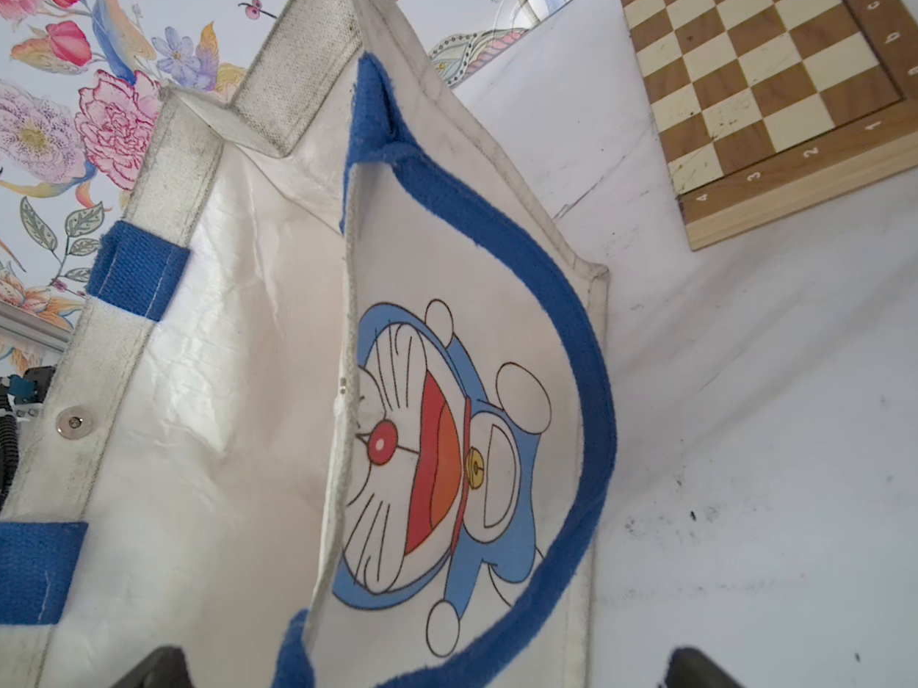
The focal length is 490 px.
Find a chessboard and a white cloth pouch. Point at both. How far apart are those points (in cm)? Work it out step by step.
Chessboard: pixel (803, 92), depth ≈ 27.1 cm
White cloth pouch: pixel (270, 315), depth ≈ 28.9 cm
Difference across the image ≈ 31.9 cm
Depth difference = 28.9 - 27.1 = 1.8 cm
Straight-line distance = √(difference across the image² + depth difference²) = √(31.9² + 1.8²) = 32.0 cm
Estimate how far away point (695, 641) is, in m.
0.24
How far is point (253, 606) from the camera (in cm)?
25.7
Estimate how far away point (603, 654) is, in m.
0.27
